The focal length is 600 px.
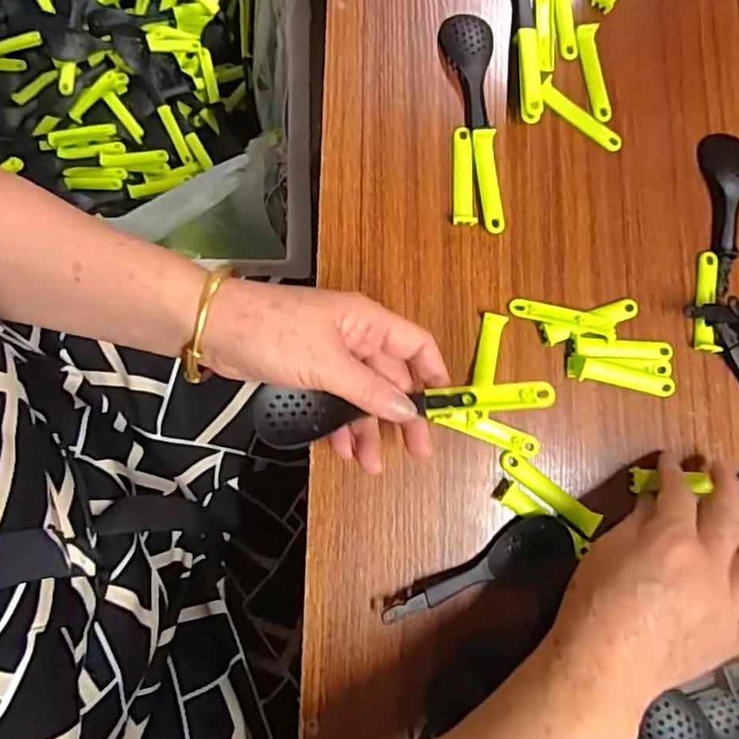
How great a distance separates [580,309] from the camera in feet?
1.401

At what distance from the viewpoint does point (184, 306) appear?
0.320 meters

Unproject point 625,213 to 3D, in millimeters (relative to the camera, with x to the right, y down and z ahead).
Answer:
(197, -120, 437)

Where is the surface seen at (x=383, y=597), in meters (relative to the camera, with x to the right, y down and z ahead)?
(0.011, 0.145, 0.406)

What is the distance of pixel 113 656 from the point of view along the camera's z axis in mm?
423

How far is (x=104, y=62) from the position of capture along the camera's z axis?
0.740 meters

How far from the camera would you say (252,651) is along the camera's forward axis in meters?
0.512

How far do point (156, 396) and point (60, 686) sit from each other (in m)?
0.240

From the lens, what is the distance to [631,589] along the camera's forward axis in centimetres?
33.4

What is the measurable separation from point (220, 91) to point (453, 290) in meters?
0.544

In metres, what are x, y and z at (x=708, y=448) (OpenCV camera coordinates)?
(0.245, 0.055, 0.423)

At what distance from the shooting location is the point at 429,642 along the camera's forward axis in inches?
15.75

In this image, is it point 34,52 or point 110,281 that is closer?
point 110,281

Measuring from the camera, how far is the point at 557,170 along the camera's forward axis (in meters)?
0.436

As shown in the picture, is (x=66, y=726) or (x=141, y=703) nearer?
(x=66, y=726)

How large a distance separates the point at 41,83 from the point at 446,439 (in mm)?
683

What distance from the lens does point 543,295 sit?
42.7cm

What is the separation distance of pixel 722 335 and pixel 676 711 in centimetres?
24.6

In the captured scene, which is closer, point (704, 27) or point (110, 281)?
point (110, 281)

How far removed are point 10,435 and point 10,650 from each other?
0.082 m

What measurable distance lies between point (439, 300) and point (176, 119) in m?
0.540

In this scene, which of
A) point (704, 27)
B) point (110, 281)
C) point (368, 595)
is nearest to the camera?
point (110, 281)

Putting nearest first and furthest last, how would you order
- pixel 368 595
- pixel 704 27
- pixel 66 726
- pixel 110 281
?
pixel 66 726 < pixel 110 281 < pixel 368 595 < pixel 704 27
